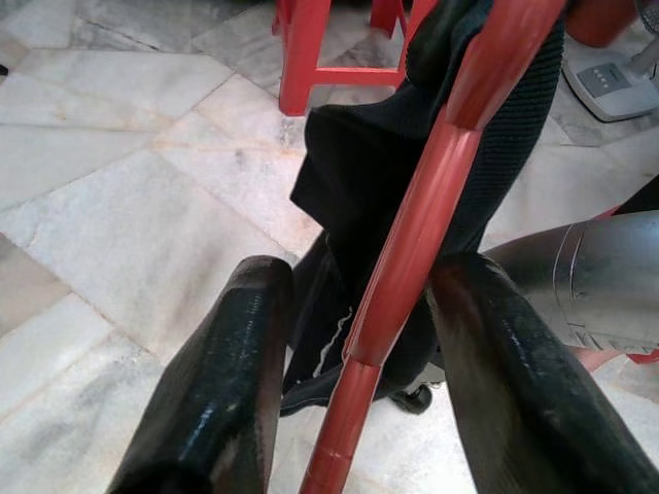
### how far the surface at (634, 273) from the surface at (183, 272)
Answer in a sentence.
The estimated distance from the surface at (183, 272) to the surface at (634, 273) is 0.718m.

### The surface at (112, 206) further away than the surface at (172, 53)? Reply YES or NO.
NO

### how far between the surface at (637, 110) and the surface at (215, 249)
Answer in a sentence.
The surface at (637, 110) and the surface at (215, 249) sit about 1.254m from each other.

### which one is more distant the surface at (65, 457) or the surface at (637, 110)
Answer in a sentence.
In this photo, of the surface at (65, 457) and the surface at (637, 110), the more distant one is the surface at (637, 110).

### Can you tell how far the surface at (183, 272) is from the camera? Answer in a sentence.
Along the camera's viewing axis, the surface at (183, 272) is 0.799m out.

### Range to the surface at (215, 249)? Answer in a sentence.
The distance from the camera to the surface at (215, 249) comes out to 0.831m.

